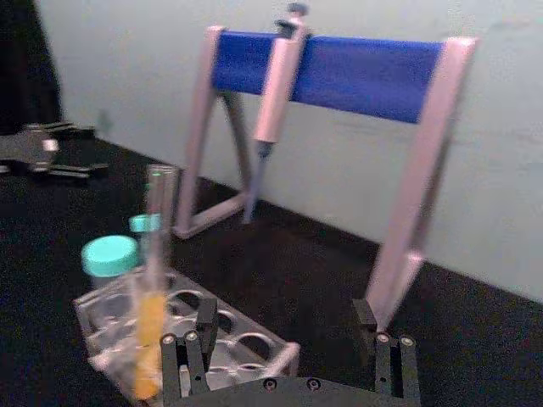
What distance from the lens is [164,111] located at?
688 mm

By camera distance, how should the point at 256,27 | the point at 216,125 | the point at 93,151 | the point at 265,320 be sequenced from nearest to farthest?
1. the point at 265,320
2. the point at 256,27
3. the point at 216,125
4. the point at 93,151

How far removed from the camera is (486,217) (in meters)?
0.395

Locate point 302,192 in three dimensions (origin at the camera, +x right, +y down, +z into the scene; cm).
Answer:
(5.4, -1.8, 54.8)

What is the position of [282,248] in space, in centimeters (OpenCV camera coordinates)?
(1.9, 6.3, 46.7)

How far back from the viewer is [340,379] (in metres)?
0.294

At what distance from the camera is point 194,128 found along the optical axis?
0.429 metres

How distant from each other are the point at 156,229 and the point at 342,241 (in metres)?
0.319

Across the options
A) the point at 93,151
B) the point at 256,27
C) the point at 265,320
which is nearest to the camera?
the point at 265,320

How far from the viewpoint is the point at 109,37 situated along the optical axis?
702 mm

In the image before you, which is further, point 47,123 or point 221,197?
point 47,123

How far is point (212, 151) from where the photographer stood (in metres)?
0.643

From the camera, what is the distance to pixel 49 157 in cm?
37.7

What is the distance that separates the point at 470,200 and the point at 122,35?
2.281ft

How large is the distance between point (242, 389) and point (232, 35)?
1.295 ft

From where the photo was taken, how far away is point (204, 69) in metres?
0.412

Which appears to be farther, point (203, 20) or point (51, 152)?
point (203, 20)

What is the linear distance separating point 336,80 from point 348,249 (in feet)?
0.787

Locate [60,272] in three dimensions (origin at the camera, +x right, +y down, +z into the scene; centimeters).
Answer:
(-24.5, 8.1, 38.9)

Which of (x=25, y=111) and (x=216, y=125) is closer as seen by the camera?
(x=216, y=125)

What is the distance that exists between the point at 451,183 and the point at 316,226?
20.0cm

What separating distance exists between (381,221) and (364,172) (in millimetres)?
77

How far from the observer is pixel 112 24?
2.232 feet
